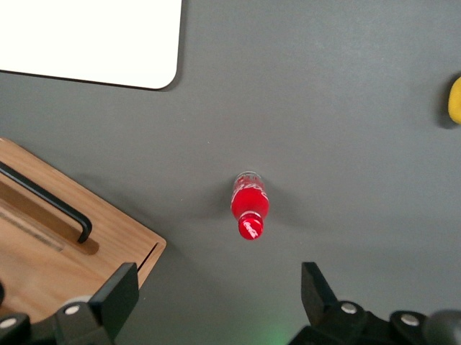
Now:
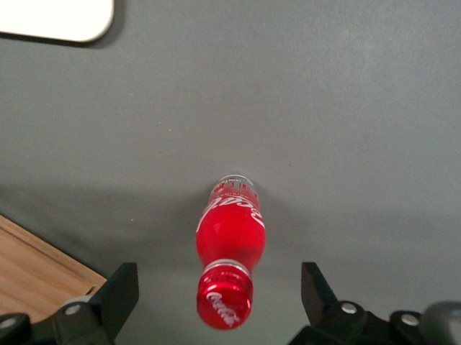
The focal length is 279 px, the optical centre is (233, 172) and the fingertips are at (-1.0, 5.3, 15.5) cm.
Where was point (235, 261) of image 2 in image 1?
[255, 212]
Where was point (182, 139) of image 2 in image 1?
[216, 149]
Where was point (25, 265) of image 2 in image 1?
[120, 225]
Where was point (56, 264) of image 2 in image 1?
[135, 227]
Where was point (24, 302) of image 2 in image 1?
[130, 247]
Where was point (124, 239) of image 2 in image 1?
[175, 212]
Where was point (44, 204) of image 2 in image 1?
[124, 189]
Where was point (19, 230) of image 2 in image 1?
[109, 205]
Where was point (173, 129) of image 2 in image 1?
[211, 142]
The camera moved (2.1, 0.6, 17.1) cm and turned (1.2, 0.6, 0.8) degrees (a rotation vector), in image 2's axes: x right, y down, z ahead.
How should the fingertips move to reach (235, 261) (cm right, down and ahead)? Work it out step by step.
In image 1: (255, 212)
Lens distortion: small
Without the rotation = (255, 212) rotated by (-1.2, -0.6, -0.8) degrees = (253, 218)
Shift in y = 218 − 261 = -43 px
Pixels from centre = 218 − 172 = 46 px
Depth = (focal length × move down − pixels from centre × move ahead) ÷ shift = (279 × 0.6 − 46 × 17.1) ÷ (-43) = (167.4 − 786.6) ÷ (-43) = -619.2 ÷ (-43) = 14.4 cm
Right of the camera = (x − centre x) × depth ÷ focal length = (235 − 233) × 14.4 ÷ 279 = 0.1 cm
Down from the camera = (y − centre y) × depth ÷ focal length = (261 − 172) × 14.4 ÷ 279 = 4.6 cm
Offset = (right, down, depth) − fingertips = (0.1, 4.6, 14.4) − (-1.0, 5.3, 15.5) = (1.1, -0.7, -1.1) cm
Between the fingers? yes
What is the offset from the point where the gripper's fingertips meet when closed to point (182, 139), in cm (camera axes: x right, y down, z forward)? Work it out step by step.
In image 1: (216, 149)
Lens distortion: small
Without the rotation = (216, 149) rotated by (-1.2, -0.6, -0.8) degrees = (213, 155)
Shift in x = 213 − 182 = 31 px
Pixels from centre = 213 − 233 = -20 px
Depth = (focal length × move right − pixels from centre × move ahead) ÷ shift = (279 × 2.1 − (-20) × 17.1) ÷ 31 = (585.9 − (-342)) ÷ 31 = 927.9 ÷ 31 = 29.9 cm
Right of the camera = (x − centre x) × depth ÷ focal length = (182 − 233) × 29.9 ÷ 279 = -5.5 cm
Down from the camera = (y − centre y) × depth ÷ focal length = (139 − 172) × 29.9 ÷ 279 = -3.5 cm
Offset = (right, down, depth) − fingertips = (-5.5, -3.5, 29.9) − (-1.0, 5.3, 15.5) = (-4.5, -8.8, 14.4) cm
Between the fingers? no
